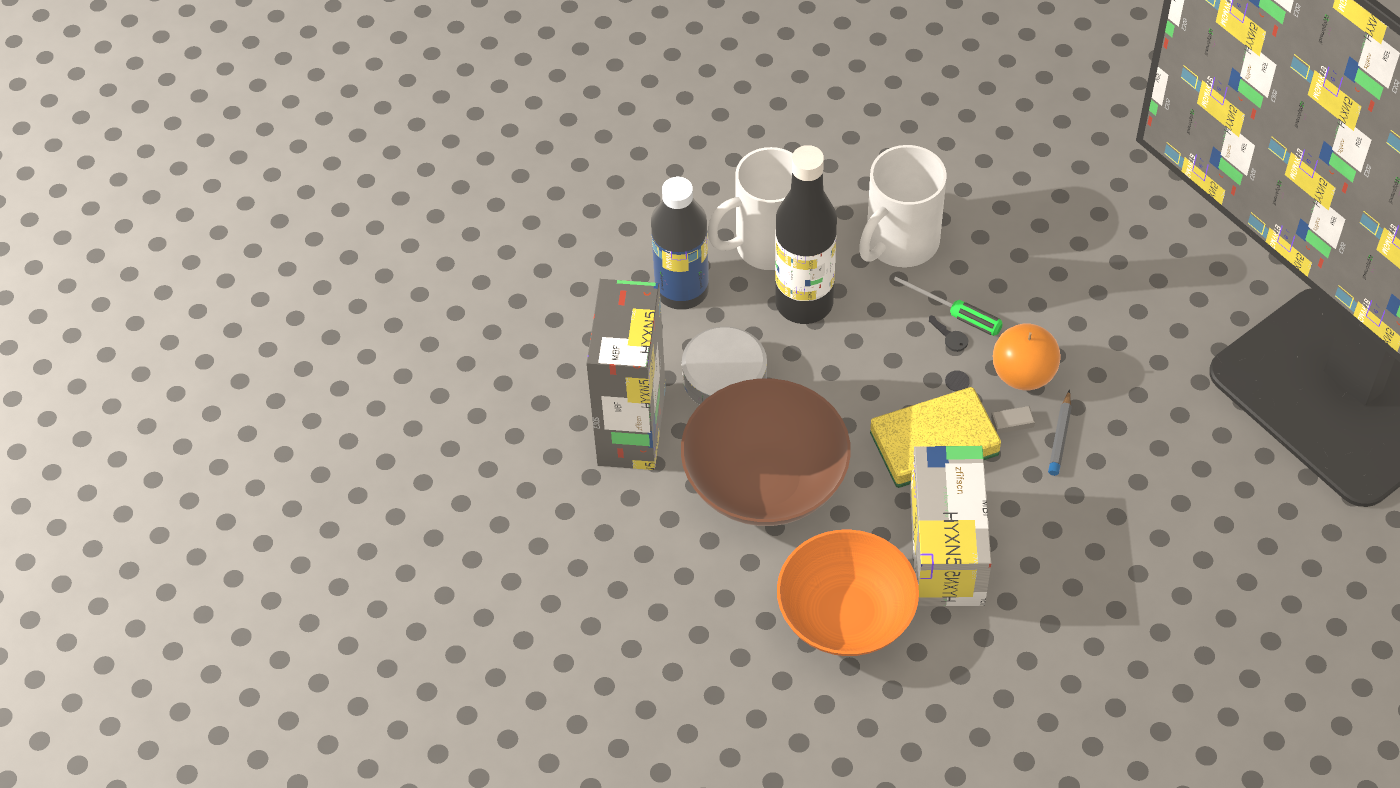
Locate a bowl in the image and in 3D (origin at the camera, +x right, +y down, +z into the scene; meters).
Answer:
(765, 451), at (0.064, 0.057, 2.373)

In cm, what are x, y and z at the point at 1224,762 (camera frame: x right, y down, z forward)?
(47.5, 33.4, 218.3)

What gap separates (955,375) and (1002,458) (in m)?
0.106

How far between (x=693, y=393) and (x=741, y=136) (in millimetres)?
348

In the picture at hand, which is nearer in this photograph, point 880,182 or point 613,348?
point 613,348

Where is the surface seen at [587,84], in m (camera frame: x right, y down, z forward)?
(-0.123, -0.340, 2.646)

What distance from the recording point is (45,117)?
263.7 centimetres

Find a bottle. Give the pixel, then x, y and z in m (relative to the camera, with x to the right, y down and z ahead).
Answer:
(680, 246), at (-0.019, -0.146, 2.386)

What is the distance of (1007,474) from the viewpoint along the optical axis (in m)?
2.357

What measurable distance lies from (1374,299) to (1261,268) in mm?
246

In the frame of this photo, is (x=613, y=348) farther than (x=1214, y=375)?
No

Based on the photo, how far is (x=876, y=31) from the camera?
8.792ft

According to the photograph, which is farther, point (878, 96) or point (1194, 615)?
point (878, 96)

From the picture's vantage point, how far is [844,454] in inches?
91.27

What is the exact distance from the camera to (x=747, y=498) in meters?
2.343

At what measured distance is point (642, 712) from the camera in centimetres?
222.3

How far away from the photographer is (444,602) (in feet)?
7.518

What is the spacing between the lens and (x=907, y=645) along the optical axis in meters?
2.256

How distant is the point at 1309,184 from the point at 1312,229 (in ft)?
0.178
